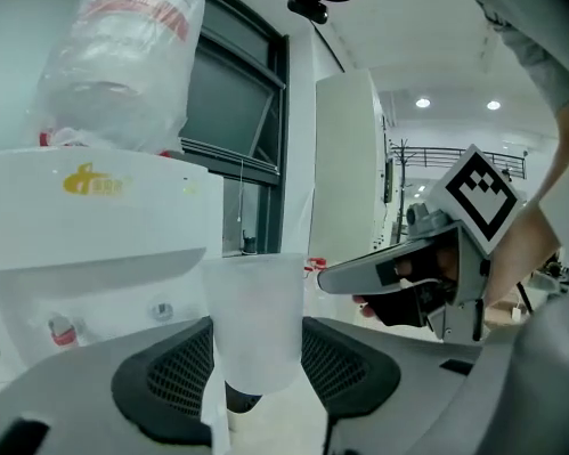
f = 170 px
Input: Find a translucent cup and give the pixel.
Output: (257,311)
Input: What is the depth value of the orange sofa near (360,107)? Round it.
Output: I don't see an orange sofa.
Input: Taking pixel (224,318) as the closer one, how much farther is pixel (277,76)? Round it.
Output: ~109 cm
